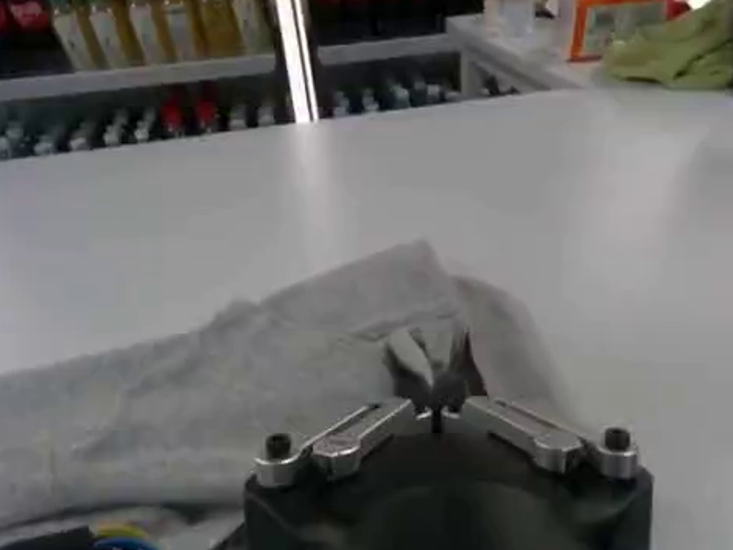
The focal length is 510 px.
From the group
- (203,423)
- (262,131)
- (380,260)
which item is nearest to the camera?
(203,423)

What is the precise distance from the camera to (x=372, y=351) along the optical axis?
250 millimetres

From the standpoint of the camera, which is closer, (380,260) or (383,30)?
(380,260)

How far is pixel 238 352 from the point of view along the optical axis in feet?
0.858

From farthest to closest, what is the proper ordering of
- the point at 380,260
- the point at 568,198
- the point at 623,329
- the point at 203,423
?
1. the point at 568,198
2. the point at 380,260
3. the point at 623,329
4. the point at 203,423

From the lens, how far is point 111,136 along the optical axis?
1216 mm

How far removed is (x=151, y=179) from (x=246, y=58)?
832 mm

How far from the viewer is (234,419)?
228 mm

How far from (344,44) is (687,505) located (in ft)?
3.905

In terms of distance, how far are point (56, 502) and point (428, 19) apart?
1273 mm

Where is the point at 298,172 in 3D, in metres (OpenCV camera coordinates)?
(-0.058, -0.088, 0.447)

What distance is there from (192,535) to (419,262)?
18.1cm

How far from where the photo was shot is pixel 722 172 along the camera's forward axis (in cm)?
38.9

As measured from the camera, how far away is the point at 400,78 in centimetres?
139.1

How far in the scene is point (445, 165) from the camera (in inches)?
17.44

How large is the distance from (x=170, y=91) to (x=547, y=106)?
1099 millimetres

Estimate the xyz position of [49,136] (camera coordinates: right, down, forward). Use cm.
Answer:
(-73.6, -32.2, 125.5)

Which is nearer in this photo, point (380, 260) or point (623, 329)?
point (623, 329)

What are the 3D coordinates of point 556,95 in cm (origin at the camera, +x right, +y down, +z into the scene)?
(22.1, -20.8, 57.2)

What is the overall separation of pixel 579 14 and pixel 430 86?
26.75 inches

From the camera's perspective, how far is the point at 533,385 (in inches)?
9.08

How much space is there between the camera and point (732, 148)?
1.382ft

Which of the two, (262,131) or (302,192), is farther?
(262,131)
